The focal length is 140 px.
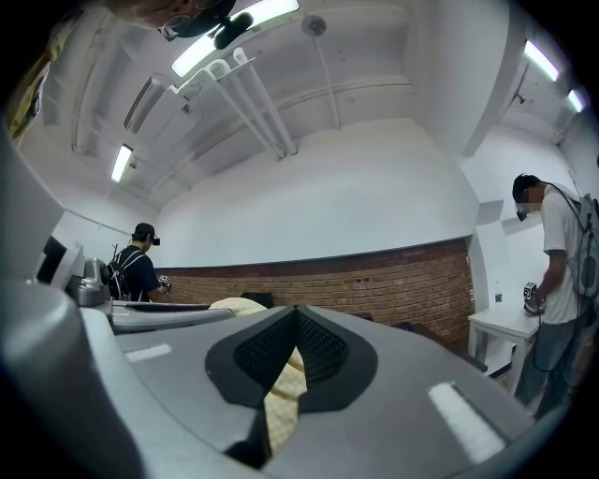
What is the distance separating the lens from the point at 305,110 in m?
1.397

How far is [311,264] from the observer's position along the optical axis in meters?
1.377

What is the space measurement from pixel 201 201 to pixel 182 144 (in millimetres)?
1028

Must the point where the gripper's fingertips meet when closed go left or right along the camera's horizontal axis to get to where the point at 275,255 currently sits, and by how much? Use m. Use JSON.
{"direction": "left", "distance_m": 0.235}

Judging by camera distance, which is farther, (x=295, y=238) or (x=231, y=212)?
(x=231, y=212)

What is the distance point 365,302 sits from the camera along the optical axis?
1108 millimetres

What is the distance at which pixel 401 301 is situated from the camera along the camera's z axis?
3.257 ft

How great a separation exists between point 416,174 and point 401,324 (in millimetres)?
1397

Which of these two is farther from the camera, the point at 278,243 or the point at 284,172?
the point at 284,172

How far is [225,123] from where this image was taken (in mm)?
1483

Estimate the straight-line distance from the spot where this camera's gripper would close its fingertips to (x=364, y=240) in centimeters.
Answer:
118.0

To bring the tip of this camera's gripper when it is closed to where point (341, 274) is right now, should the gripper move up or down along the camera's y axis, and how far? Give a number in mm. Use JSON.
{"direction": "down", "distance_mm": 289}

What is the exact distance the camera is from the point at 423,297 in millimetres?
927

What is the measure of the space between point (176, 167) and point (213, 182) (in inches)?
34.71

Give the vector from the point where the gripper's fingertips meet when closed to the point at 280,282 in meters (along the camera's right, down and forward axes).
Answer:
(-0.196, 0.418, 1.339)

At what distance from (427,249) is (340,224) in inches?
33.29

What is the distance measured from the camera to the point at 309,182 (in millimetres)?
1495

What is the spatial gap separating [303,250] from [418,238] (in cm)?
102.2

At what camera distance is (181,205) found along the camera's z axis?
2.554 metres

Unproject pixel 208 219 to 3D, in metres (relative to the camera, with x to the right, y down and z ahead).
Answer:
(-1.433, -0.286, 1.987)

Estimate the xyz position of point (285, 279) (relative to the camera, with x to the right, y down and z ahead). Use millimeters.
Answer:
(-141, 435, 1433)

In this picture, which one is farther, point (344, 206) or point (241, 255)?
point (241, 255)

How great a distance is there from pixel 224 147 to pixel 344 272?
2.371 m

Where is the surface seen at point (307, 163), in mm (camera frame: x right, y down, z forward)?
(95, -894, 1581)

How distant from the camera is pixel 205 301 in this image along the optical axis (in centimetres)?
179.6
